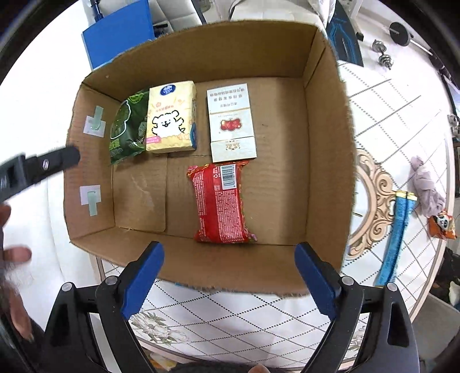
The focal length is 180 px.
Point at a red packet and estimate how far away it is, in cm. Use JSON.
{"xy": [219, 200], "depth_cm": 20.6}
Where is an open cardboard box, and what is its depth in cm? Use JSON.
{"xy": [328, 143], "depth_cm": 14.8}
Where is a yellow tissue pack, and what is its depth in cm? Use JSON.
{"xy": [170, 120], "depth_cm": 19.6}
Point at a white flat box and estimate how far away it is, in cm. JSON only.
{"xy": [231, 120], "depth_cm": 21.0}
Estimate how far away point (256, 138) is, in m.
0.219
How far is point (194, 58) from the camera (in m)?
0.170
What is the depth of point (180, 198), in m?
0.248
